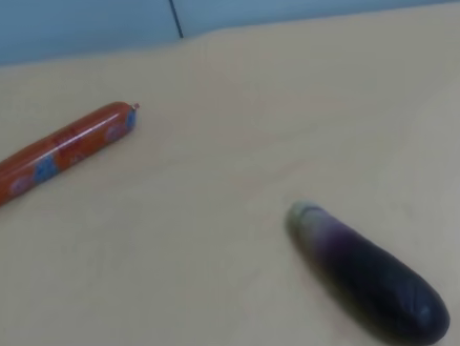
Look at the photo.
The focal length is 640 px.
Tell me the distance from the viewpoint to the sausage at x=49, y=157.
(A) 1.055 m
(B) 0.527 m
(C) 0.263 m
B

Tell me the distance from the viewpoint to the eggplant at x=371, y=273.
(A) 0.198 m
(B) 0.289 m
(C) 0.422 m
C

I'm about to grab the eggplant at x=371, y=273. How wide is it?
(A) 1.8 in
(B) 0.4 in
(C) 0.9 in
A

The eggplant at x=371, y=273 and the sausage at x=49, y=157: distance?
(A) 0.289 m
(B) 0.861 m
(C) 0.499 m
A

